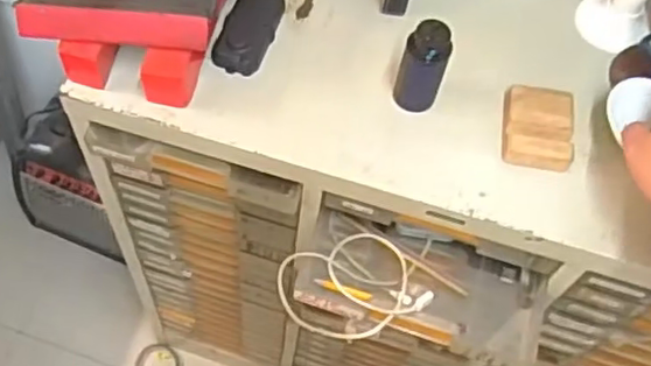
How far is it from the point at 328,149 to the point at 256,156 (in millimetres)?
71

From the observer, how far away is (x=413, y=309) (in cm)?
71.8

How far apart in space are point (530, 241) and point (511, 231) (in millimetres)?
20

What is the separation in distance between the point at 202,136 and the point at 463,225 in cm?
26.3

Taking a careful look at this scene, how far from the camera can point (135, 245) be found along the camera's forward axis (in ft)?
3.40

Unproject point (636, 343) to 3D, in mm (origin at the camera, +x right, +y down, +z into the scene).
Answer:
(327, 170, 822)

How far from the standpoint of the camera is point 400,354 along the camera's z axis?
108.6 cm

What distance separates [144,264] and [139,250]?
6.0 cm

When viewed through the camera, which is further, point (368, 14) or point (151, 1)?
point (368, 14)

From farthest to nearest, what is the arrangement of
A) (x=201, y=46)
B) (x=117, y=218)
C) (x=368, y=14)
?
(x=117, y=218)
(x=368, y=14)
(x=201, y=46)

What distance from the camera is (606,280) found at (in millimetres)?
732

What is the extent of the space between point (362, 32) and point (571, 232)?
0.29m

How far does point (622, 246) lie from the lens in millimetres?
684

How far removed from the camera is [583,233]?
688 millimetres

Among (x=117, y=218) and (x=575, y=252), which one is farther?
(x=117, y=218)

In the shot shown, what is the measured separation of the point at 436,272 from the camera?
0.79 m

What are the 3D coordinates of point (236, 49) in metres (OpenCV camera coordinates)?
(-0.092, -0.137, 0.738)

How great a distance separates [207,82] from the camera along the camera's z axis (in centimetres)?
72.5

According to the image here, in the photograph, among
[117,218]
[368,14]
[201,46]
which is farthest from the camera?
[117,218]

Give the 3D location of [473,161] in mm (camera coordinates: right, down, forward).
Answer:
(139, -21, 717)

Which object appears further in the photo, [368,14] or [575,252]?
[368,14]

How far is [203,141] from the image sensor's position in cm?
71.2

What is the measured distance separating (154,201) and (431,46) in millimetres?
395
